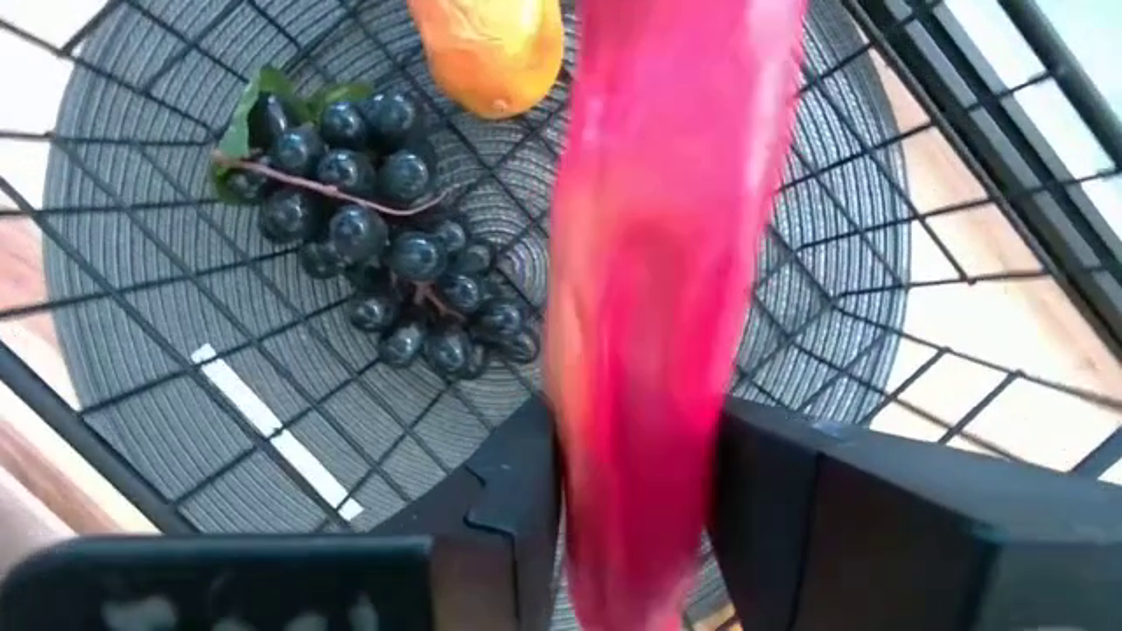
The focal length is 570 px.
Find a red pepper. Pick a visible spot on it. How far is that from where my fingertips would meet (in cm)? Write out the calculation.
Where the fingertips would meet: at (626, 414), depth ≈ 10.9 cm
Red pepper: at (667, 263), depth ≈ 7.7 cm
Forward = object depth - fingertip depth = 7.7 - 10.9 = -3.2 cm
Right of the fingertips ≈ 0.2 cm
Down from the fingertips ≈ -2.6 cm
Distance = sqrt(forward^2 + right^2 + down^2) = sqrt((-3.2)^2 + 0.2^2 + (-2.6)^2) = 4.1 cm
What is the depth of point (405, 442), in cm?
25.4
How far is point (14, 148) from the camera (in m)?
0.23
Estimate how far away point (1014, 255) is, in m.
0.26
